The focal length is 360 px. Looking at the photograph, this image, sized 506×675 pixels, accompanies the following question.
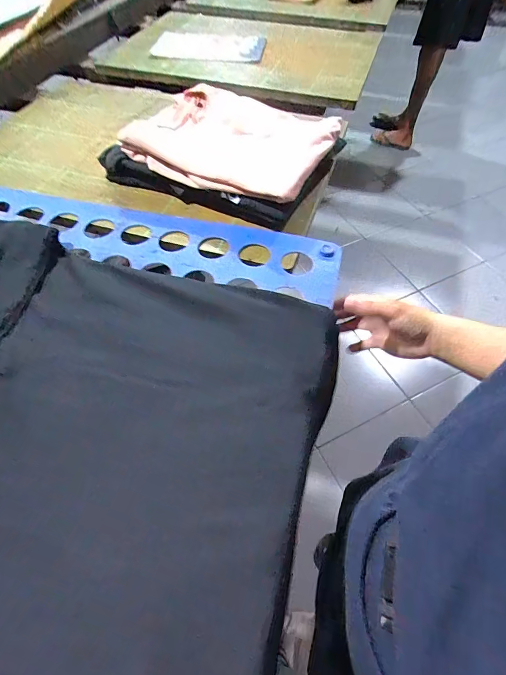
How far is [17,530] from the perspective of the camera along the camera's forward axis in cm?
27.4

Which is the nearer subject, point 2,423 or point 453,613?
point 453,613

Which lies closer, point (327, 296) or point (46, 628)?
point (46, 628)

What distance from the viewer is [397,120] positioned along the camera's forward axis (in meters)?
2.131

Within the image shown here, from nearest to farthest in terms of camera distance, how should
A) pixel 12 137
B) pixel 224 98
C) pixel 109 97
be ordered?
pixel 224 98, pixel 12 137, pixel 109 97

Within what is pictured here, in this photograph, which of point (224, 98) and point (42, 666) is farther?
point (224, 98)

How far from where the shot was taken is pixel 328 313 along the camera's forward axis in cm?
39.8

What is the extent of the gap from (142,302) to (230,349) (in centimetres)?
11.6

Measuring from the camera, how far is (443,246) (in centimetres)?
167.7

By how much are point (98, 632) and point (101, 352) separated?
0.743ft

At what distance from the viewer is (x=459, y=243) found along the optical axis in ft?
5.595

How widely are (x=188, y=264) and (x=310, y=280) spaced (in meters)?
0.150

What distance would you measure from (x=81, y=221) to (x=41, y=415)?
28.8 centimetres

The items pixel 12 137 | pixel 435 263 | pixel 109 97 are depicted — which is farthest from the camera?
pixel 435 263

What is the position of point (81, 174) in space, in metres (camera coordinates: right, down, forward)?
(-0.266, -0.253, 0.564)

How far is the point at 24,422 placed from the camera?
1.044ft

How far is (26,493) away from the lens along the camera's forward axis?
11.31 inches

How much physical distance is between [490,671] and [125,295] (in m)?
0.407

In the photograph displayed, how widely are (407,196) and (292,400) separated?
1911 millimetres

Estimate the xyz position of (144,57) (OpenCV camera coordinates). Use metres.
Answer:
(-0.262, -0.675, 0.877)

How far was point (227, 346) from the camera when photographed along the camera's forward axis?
373mm

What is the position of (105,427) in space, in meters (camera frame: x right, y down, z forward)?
(-0.129, 0.079, 0.319)

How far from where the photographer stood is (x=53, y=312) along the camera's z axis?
0.391m
